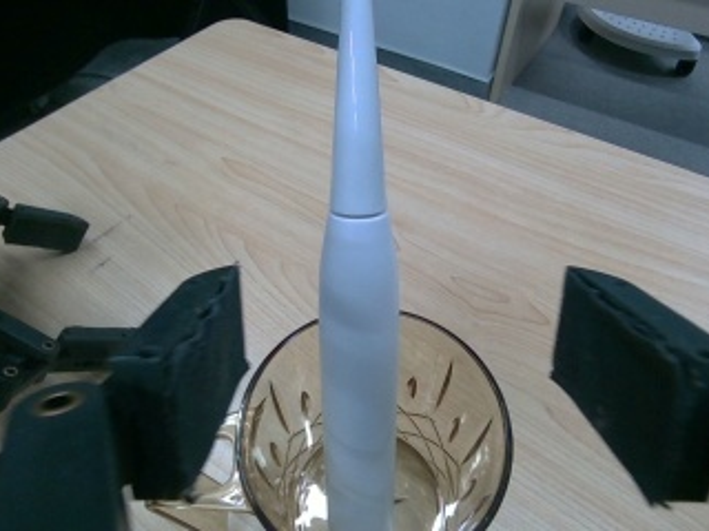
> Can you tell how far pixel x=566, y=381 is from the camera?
The depth is 93 millimeters.
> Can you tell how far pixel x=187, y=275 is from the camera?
The depth is 297 millimeters.
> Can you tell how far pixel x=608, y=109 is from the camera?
The depth is 1434 millimeters.
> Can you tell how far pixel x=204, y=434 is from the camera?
The depth is 78 millimeters.
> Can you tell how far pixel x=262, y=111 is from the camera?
The depth is 404 millimeters.
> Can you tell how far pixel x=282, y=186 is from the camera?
The depth is 346 millimeters.
